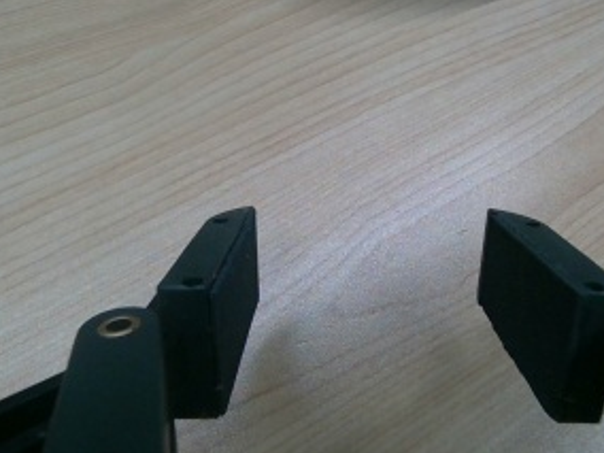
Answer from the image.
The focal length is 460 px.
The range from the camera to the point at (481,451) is 4 in.
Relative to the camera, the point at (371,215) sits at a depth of 5 in.
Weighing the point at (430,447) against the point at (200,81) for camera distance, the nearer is the point at (430,447).
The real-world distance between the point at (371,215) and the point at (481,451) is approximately 3 in.
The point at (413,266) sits 5 in from the camera.
